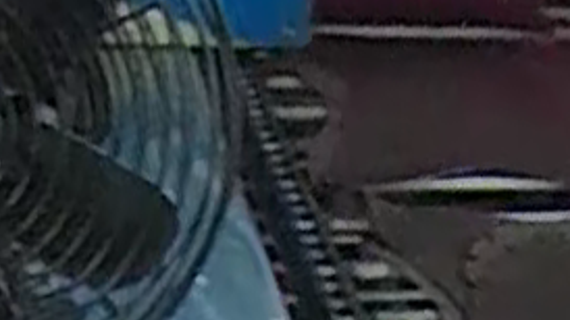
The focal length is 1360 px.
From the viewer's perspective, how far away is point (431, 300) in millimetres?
812

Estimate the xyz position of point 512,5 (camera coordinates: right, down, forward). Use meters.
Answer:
(0.255, -0.173, 1.536)

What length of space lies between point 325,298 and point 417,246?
0.287 feet

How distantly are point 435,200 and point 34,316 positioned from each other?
17.78 inches

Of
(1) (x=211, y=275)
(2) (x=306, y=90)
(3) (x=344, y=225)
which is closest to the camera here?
(1) (x=211, y=275)

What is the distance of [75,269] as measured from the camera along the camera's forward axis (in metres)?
0.499

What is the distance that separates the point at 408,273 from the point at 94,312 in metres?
0.373

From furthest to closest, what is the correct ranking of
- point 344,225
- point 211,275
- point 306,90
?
1. point 306,90
2. point 344,225
3. point 211,275

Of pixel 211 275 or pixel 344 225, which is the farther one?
pixel 344 225

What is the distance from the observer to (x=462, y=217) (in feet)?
2.918

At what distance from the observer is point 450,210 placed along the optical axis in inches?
35.54

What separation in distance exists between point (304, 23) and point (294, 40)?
2.1 cm

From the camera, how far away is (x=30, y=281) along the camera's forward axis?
50.1cm

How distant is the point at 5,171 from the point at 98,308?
0.074 metres

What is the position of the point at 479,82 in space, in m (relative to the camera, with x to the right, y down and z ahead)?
(0.165, -0.066, 1.163)

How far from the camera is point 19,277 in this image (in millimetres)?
499

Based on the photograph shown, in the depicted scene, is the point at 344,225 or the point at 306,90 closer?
the point at 344,225

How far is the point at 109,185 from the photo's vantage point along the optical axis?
47.3cm

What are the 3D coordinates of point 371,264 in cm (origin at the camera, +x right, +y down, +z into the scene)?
(5.4, 6.6, 85.0)

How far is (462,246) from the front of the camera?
85.1 centimetres

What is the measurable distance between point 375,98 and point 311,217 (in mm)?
206

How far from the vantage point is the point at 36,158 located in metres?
0.452
